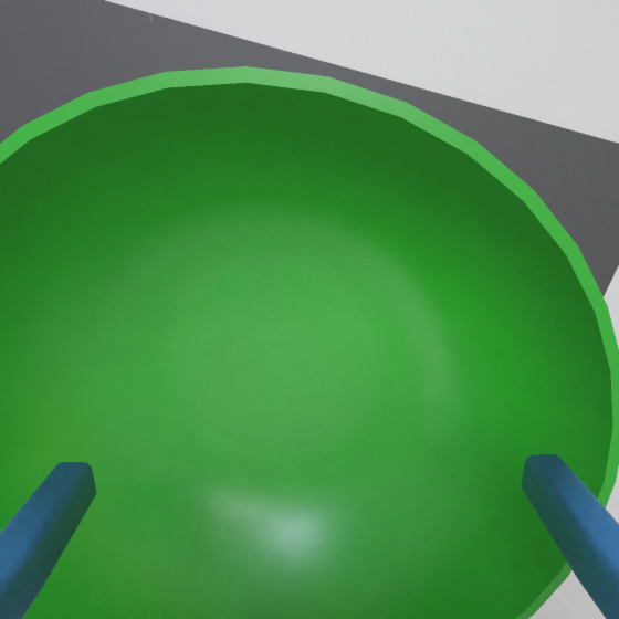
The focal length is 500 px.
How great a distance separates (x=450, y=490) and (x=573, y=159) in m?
0.123

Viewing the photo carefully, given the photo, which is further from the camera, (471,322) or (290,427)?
(290,427)

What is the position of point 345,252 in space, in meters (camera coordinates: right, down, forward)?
(0.012, -0.020, 0.175)

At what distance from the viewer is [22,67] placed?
16.5 centimetres

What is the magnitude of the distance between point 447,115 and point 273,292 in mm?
84

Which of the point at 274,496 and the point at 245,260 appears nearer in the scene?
the point at 245,260

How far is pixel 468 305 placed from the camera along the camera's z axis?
164mm

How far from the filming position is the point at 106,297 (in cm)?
17.6

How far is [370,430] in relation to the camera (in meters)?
0.200

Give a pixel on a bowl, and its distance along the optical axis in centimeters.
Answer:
(291, 354), 19.2 centimeters

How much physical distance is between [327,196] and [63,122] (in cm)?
7.7

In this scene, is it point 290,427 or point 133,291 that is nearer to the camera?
point 133,291

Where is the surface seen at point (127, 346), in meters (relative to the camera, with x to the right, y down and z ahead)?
(-0.068, 0.014, 0.189)

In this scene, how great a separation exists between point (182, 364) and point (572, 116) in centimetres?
16.2

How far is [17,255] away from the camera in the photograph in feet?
0.476

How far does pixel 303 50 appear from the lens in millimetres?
163

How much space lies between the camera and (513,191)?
0.358 feet

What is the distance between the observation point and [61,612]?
0.165 meters
